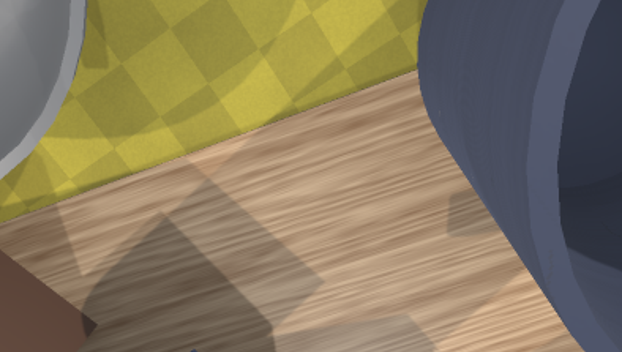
Operator: Tell me how far into the scene pixel (431, 291) sits, measured from the camera. I need it in centimetres. Number only.
Robot: 17.9
Operator: How far is pixel (198, 190) from pixel (338, 220) (centimetres)? Number only.
Robot: 4.1
Operator: For this image, determine the depth of pixel (177, 299). I need it in centimetres. Number only.
Robot: 18.5
Operator: Based on this photo, what's the distance between pixel (357, 183) and pixel (3, 48) (centimetres)? Number only.
Robot: 10.0
